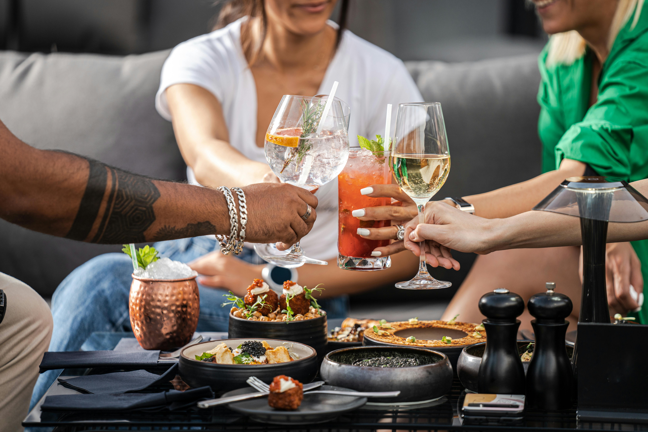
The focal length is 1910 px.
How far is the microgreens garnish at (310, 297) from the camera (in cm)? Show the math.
Endpoints: (317, 284), (317, 309)
Actual span ≈ 2.9 cm
Span in the image = 309 - 284 = 25 px
Distance from the camera = focal length · actual span / span in the image = 1910 · 2.9 / 25 = 221.6 cm
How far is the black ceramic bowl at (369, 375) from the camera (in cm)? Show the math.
Endpoints: (320, 374), (453, 374)
Actual span ≈ 14.3 cm
Span in the image = 453 - 320 = 133 px
Distance from the camera = focal length · actual span / span in the image = 1910 · 14.3 / 133 = 205.4 cm
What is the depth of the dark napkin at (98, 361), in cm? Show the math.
Endpoints: (40, 362), (158, 355)
Actual span ≈ 13.5 cm
Span in the image = √((158 - 40)² + (362 - 355)²) = 118 px
Distance from the camera = focal length · actual span / span in the image = 1910 · 13.5 / 118 = 218.5 cm
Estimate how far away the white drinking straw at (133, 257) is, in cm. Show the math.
Endpoints: (131, 243), (136, 270)
Actual span ≈ 3.3 cm
Span in the image = √((136 - 131)² + (270 - 243)²) = 27 px
Distance from the camera = focal length · actual span / span in the image = 1910 · 3.3 / 27 = 233.4 cm
